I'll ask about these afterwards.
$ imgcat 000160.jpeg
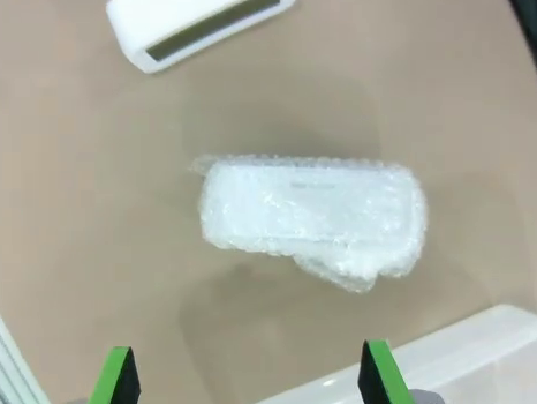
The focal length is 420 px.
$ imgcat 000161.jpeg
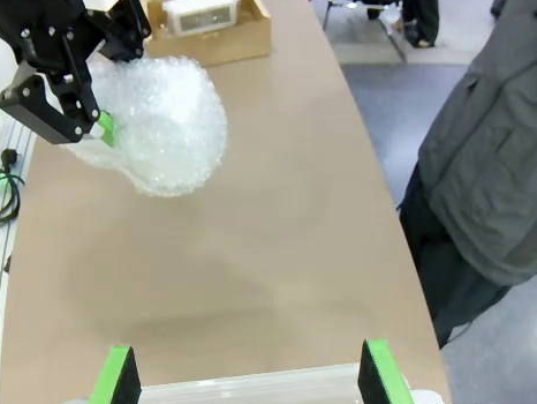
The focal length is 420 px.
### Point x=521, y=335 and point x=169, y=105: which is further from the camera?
point x=521, y=335

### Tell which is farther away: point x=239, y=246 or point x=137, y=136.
point x=239, y=246

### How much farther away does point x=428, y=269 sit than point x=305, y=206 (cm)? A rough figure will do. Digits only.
17

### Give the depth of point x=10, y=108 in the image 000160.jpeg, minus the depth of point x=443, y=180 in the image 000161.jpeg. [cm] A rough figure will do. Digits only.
-34

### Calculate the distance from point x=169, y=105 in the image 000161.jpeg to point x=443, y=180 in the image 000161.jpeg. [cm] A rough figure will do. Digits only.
55

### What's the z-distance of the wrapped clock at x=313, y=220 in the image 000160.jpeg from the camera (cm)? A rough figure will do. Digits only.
27

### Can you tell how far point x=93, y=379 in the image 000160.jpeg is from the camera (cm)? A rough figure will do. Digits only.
37

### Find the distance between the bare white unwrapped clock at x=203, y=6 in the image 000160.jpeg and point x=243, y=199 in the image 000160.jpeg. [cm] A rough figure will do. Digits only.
14

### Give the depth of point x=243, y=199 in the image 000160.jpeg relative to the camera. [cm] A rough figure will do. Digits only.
27

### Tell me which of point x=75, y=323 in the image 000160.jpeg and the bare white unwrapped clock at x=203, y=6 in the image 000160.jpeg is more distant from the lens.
point x=75, y=323 in the image 000160.jpeg

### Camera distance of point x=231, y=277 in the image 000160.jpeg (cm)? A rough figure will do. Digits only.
36

